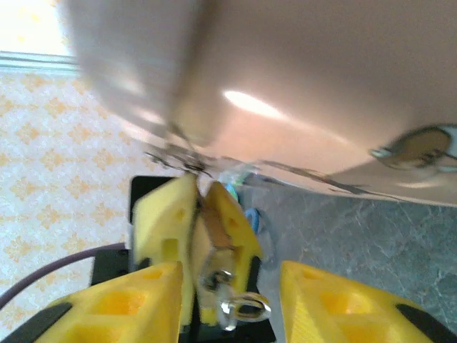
Exercise: find the lateral displacement from the fingertips to the small silvery-grey key at x=243, y=308.
right by 0.2in
how far do the fingers have to go forward to get to the small silvery-grey key at x=243, y=308
a) 0.8in b) 1.4in
a
